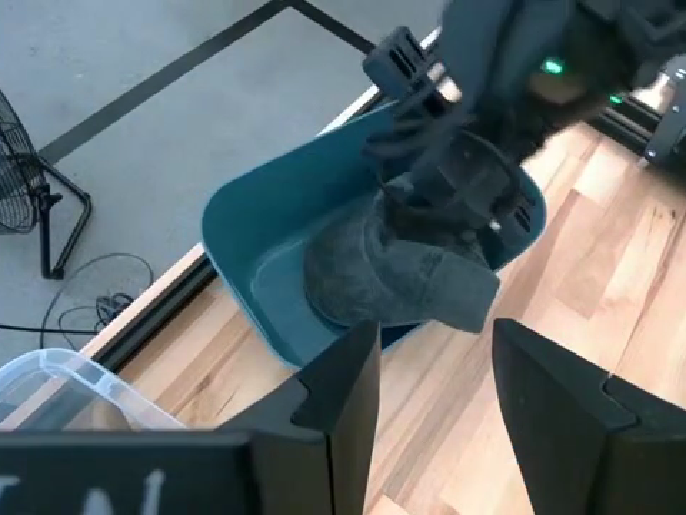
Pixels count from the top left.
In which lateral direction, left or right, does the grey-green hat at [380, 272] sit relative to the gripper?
The answer is left.
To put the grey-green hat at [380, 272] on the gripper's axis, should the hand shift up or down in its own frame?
The gripper should go down.
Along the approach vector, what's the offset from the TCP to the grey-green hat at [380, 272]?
247 millimeters along the approach axis.
